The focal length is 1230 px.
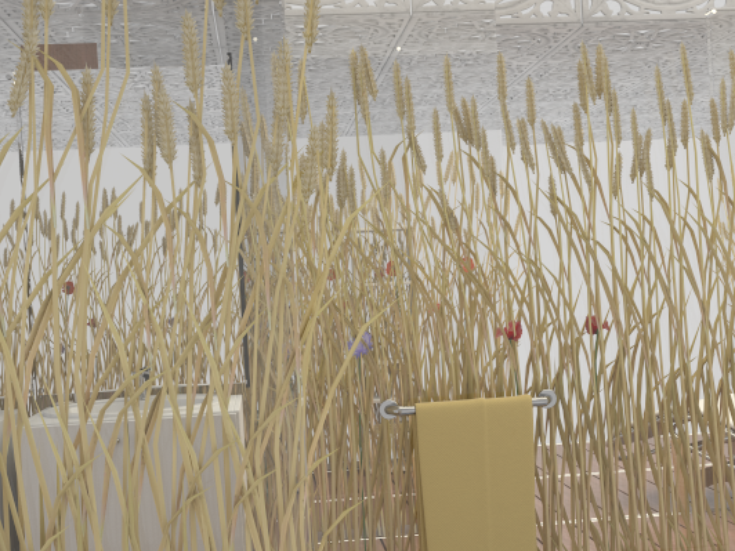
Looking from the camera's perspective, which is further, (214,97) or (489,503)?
(489,503)

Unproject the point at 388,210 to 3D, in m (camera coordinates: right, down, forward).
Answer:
(0.05, -0.16, 2.99)

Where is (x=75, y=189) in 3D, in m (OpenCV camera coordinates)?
(-0.40, -0.12, 1.70)

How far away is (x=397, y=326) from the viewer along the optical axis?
299 cm

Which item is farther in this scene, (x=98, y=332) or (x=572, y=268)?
(x=572, y=268)

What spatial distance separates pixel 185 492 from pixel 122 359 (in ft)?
0.67

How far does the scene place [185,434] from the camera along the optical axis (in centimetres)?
171

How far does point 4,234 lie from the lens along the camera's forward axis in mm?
1689

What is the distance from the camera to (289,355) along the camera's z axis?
5.64ft

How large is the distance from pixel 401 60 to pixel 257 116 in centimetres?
133

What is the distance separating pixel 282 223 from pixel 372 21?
139 cm

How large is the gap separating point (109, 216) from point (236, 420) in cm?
33

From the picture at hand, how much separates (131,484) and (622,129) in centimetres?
178

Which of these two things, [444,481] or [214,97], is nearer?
[214,97]

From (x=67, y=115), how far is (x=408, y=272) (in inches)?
55.4

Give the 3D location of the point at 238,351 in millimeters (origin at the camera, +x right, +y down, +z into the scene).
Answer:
(-180, 106, 1714)

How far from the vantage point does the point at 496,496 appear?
2922mm

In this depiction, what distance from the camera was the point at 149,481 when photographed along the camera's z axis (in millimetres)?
1702

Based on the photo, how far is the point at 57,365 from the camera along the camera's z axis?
1.69 m

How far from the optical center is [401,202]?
299 centimetres

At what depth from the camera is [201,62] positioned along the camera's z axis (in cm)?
171
